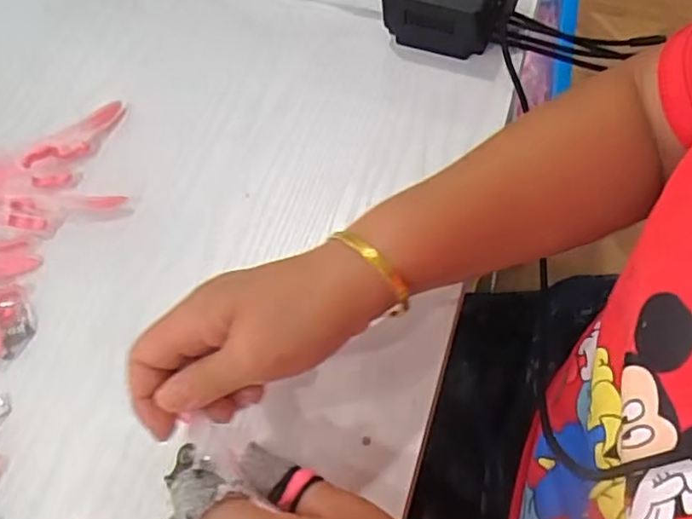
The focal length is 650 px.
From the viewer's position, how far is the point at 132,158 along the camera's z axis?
18.64 inches

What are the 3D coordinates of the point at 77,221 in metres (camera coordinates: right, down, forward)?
(-0.169, -0.027, 0.452)

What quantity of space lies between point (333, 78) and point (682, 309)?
321 mm

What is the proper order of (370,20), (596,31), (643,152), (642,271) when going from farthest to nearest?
(596,31) → (370,20) → (643,152) → (642,271)

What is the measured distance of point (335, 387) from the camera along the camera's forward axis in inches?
14.73

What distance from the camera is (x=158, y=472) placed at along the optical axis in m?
0.367

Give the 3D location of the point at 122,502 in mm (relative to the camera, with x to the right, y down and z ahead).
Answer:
(-110, 122, 366)

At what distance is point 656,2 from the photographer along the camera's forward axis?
55.58 inches

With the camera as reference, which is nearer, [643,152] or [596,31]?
[643,152]

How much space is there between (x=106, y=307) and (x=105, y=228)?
0.180ft

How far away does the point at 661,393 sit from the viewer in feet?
0.838

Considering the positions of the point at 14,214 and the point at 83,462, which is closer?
the point at 83,462

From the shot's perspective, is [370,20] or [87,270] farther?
[370,20]

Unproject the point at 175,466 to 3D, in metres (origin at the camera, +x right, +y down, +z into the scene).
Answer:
(-0.083, 0.103, 0.358)

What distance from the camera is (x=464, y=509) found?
57.7 centimetres

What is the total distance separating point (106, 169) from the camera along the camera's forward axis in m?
0.470

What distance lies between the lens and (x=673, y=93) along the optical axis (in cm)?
29.4

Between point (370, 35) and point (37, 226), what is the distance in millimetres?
267

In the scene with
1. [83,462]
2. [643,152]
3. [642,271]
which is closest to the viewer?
[642,271]

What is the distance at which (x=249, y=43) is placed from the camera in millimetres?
520

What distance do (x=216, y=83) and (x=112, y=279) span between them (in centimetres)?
16.7

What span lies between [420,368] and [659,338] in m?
0.146

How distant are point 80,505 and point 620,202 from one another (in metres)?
0.329
